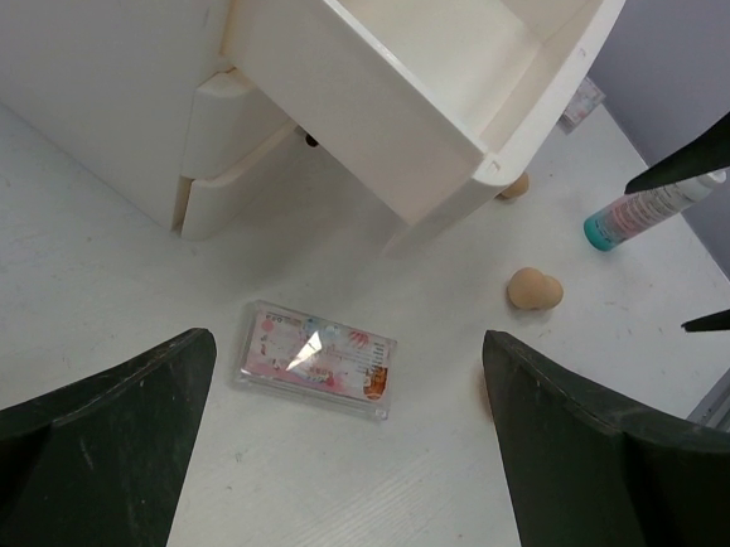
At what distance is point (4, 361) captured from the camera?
292mm

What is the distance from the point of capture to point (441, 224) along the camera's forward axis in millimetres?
228

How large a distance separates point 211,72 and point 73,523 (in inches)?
8.06

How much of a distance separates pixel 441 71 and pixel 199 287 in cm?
22.3

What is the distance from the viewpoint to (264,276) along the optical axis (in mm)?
384

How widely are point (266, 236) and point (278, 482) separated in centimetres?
18.5

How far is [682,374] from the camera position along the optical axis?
538 millimetres

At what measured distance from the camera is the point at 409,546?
13.58 inches

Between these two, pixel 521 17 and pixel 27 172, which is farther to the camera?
pixel 521 17

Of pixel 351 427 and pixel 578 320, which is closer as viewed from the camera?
pixel 351 427

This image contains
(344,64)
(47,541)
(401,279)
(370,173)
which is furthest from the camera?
(401,279)

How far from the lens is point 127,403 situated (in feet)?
0.322

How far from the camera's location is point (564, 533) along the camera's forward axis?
0.289 ft

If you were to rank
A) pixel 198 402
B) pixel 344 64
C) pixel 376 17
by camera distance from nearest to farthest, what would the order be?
pixel 198 402, pixel 344 64, pixel 376 17

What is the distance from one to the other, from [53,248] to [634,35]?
0.758 m

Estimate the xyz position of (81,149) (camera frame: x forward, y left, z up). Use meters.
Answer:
(0.338, 0.194, 0.085)

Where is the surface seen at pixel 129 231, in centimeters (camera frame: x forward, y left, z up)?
(35.5, 17.0, 3.0)

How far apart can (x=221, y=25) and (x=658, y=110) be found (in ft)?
2.272

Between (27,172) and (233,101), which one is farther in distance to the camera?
(27,172)

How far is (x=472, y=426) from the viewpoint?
1.328ft

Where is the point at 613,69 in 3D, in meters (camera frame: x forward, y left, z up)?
(0.725, -0.363, 0.298)

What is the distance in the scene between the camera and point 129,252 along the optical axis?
0.349 metres

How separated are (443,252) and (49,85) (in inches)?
12.89
